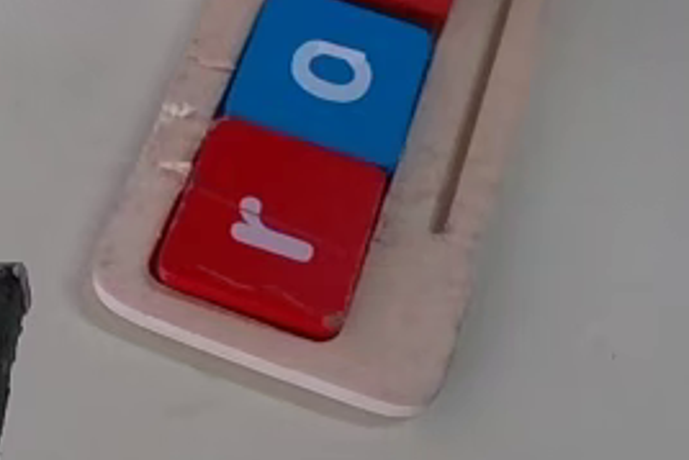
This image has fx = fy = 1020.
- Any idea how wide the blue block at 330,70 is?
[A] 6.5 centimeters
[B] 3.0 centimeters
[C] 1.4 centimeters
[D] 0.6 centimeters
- B
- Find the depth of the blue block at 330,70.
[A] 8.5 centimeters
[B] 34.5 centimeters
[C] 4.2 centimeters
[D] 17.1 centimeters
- D
